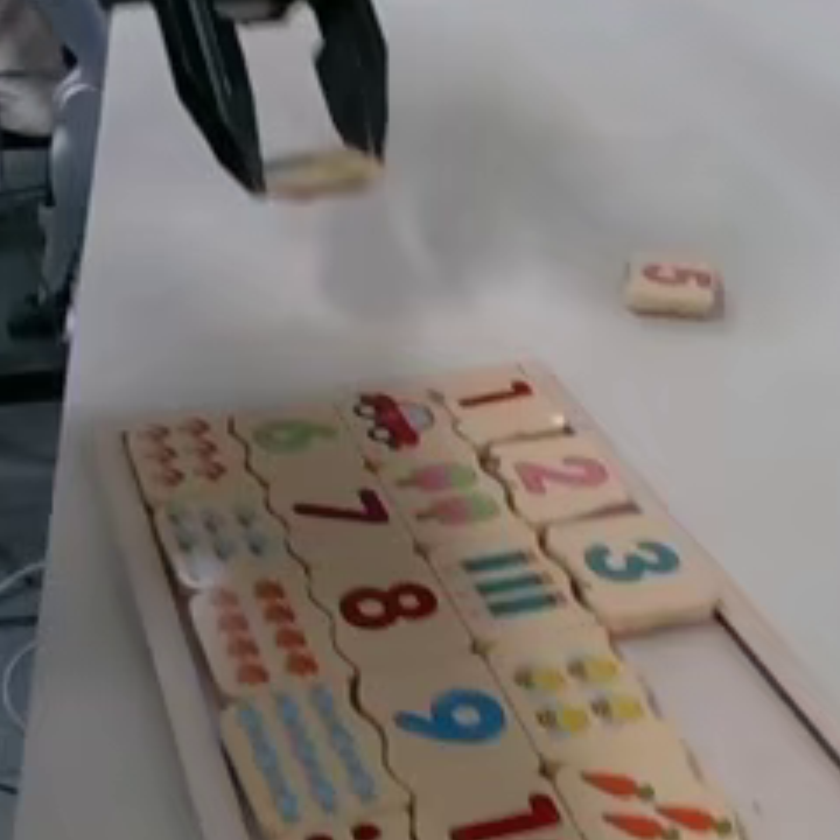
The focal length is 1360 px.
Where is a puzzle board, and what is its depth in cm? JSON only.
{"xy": [523, 778], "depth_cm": 25.1}
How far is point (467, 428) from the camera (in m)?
0.35
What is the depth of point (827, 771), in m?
0.25
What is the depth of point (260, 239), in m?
0.47
